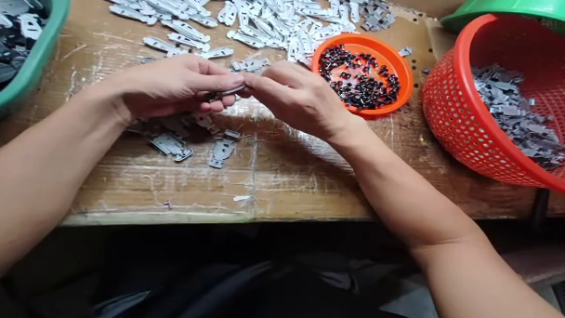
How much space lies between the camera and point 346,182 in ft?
1.423

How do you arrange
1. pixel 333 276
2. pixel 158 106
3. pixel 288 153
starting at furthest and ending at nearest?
1. pixel 333 276
2. pixel 288 153
3. pixel 158 106

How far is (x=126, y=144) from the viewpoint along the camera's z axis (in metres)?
0.358

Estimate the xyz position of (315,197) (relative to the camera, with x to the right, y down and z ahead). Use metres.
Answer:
(0.046, 0.067, 0.417)

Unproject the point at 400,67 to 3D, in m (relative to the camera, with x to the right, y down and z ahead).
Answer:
(0.215, -0.219, 0.510)

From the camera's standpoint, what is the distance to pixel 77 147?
11.17 inches

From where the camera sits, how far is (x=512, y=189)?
56.4cm

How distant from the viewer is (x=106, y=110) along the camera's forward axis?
0.281m

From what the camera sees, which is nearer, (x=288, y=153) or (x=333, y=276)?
(x=288, y=153)

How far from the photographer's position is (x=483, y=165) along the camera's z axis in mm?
456

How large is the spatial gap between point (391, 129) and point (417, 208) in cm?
20.0

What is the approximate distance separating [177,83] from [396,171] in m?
0.285

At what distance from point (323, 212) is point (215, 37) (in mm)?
370

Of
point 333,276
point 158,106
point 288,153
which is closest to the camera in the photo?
point 158,106

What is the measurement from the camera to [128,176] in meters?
0.355

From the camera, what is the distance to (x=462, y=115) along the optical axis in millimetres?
412

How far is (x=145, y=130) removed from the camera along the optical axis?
1.200 ft

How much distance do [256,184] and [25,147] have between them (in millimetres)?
239

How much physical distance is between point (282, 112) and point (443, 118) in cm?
28.2

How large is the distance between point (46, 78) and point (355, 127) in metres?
0.371

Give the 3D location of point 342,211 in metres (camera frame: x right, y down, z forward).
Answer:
(0.084, 0.096, 0.425)
